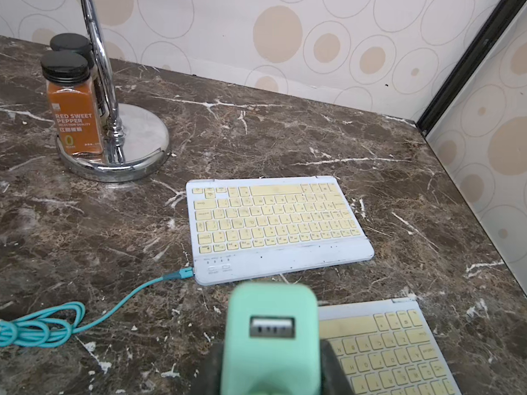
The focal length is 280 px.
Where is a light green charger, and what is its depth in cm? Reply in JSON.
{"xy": [270, 363], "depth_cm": 7.3}
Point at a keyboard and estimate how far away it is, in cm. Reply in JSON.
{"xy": [268, 226], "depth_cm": 38.4}
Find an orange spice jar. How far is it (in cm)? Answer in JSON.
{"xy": [67, 73], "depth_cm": 29.2}
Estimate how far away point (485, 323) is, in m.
0.376
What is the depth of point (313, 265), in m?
0.361
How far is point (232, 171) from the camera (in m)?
0.446
